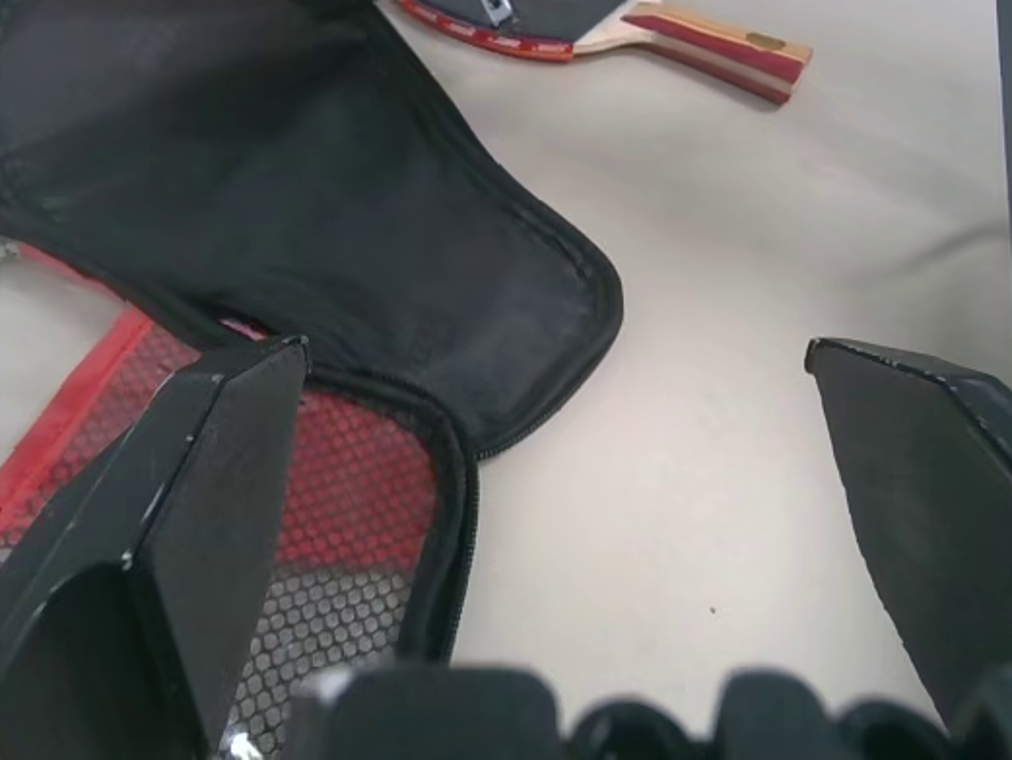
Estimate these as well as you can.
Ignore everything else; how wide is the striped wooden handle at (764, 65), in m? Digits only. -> 0.025
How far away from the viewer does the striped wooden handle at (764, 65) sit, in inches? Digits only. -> 15.2
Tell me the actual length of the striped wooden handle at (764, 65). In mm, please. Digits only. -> 80
